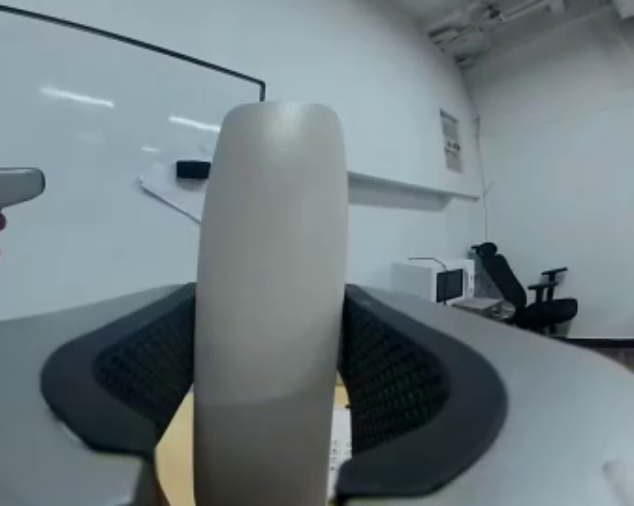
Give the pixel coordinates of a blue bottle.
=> blue bottle not found
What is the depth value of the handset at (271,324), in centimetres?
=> 8.7
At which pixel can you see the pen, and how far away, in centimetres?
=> no pen in this image
